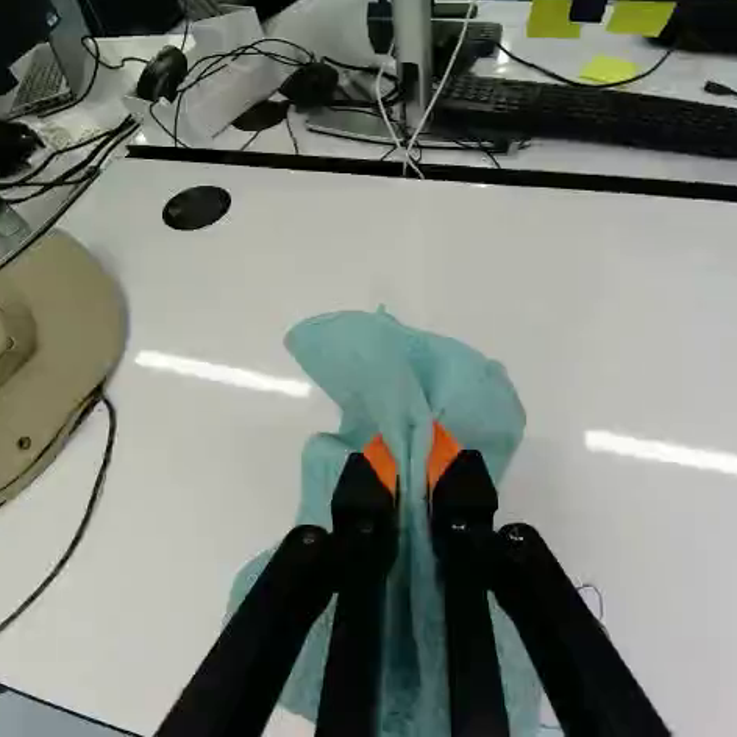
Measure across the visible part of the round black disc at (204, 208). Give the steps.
True size ≈ 8.9 cm
Endpoints: (164, 208), (228, 208)
Apparent size = 228 - 164 = 64 px
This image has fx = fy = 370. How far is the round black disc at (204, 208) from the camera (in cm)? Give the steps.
Depth = focal length × true size / apparent size = 370 × 8.9 / 64 = 51.5 cm
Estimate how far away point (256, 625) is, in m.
0.096
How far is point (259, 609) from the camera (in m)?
0.100
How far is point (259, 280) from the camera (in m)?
0.425
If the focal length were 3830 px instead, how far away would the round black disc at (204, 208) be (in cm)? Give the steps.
Depth = focal length × true size / apparent size = 3830 × 8.9 / 64 = 532.6 cm
